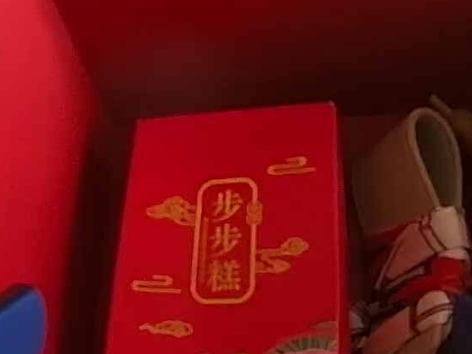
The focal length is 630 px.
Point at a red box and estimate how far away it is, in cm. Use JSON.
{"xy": [373, 4], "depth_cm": 22.9}
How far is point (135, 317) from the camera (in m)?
0.206
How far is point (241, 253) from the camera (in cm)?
21.4
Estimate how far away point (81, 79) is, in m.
0.254
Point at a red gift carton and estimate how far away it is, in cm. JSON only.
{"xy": [227, 318], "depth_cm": 20.3}
